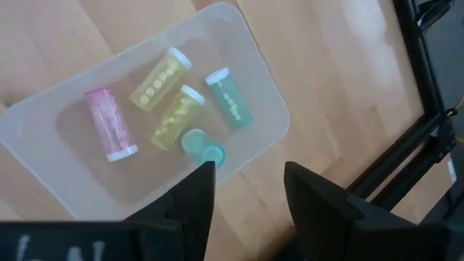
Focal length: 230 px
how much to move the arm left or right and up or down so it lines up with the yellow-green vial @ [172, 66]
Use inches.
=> left: 2.7 and up: 1.4
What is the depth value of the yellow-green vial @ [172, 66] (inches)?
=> 9.0
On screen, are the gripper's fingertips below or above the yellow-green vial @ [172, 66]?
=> below
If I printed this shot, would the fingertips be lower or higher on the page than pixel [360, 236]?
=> higher
